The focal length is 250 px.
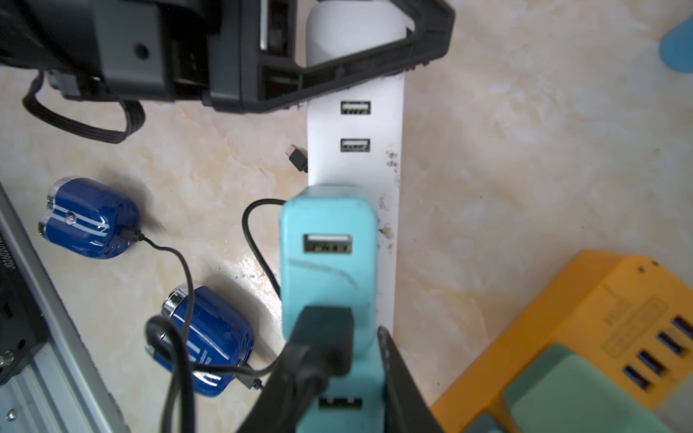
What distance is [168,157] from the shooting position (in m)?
0.21

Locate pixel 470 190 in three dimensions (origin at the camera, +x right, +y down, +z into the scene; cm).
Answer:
(8.4, -1.7, 17.3)

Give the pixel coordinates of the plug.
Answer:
(322, 338)

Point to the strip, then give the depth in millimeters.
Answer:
(355,128), 102 millimeters

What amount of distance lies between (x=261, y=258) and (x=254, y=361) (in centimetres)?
7.3

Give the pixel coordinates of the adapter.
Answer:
(327,224)

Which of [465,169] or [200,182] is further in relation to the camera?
[200,182]

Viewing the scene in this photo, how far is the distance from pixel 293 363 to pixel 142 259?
0.22 metres

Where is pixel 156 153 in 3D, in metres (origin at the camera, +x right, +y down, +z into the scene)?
(-0.173, -0.053, 0.214)

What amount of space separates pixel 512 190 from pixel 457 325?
9.2cm

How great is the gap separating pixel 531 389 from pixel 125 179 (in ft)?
1.06

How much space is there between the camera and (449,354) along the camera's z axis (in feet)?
0.56

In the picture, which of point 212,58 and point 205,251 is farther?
point 205,251

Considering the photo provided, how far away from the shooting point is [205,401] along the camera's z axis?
0.642ft

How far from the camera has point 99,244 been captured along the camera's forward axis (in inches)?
7.45

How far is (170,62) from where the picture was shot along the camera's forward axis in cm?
6.1

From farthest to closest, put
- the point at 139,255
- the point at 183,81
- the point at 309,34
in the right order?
the point at 139,255 > the point at 309,34 > the point at 183,81

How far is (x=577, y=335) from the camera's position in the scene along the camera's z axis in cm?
13.2

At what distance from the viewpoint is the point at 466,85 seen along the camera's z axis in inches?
6.95

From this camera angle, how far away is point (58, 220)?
0.19m
